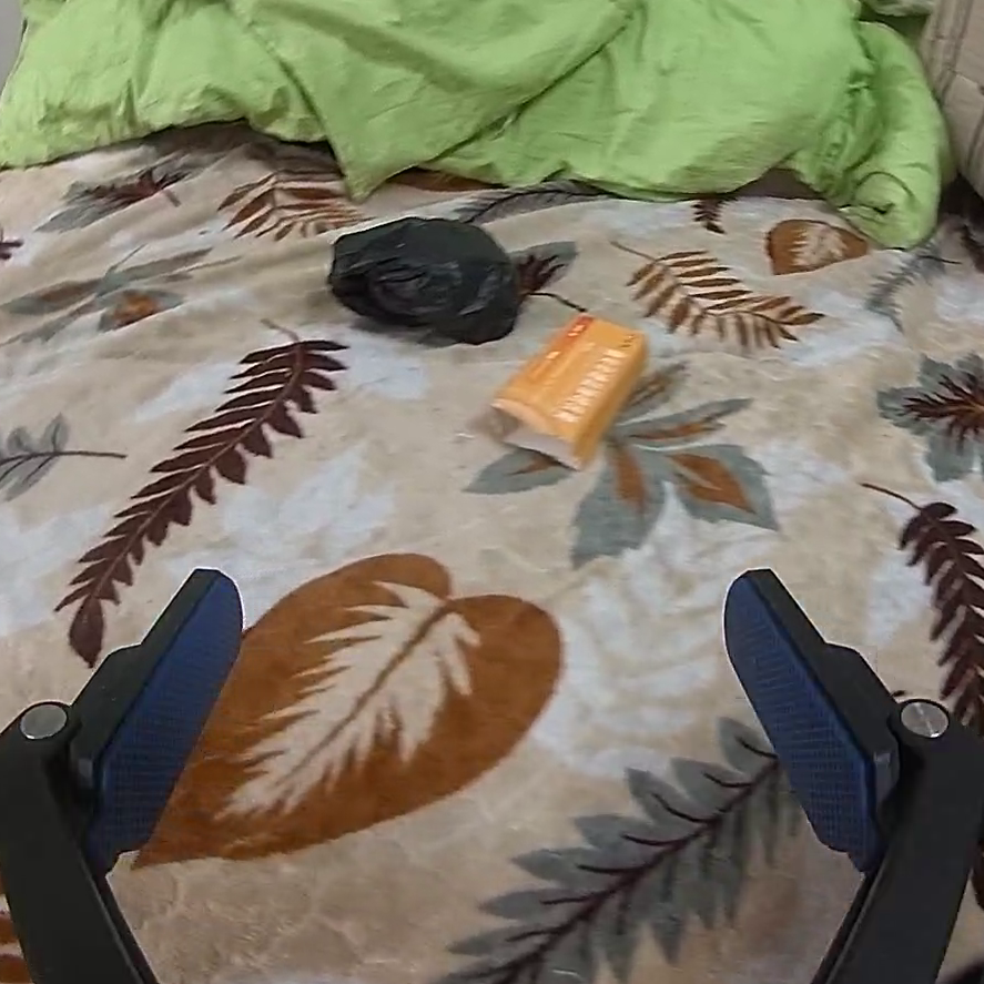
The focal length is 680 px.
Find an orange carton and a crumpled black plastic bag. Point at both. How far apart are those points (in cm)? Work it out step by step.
Orange carton: pixel (574, 387), depth ≈ 36.0 cm
Crumpled black plastic bag: pixel (427, 282), depth ≈ 38.0 cm
Offset across the image ≈ 9.9 cm
Depth offset = 38.0 − 36.0 = 2.0 cm
Distance = √(offset across the image² + depth offset²) = √(9.9² + 2.0²) = 10.1 cm
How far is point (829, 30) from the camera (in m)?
0.630
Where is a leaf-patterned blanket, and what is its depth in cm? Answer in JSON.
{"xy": [377, 539], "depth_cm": 29.5}
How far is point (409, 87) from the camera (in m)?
0.554
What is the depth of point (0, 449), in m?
0.303
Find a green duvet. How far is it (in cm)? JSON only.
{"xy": [444, 18], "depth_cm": 55.2}
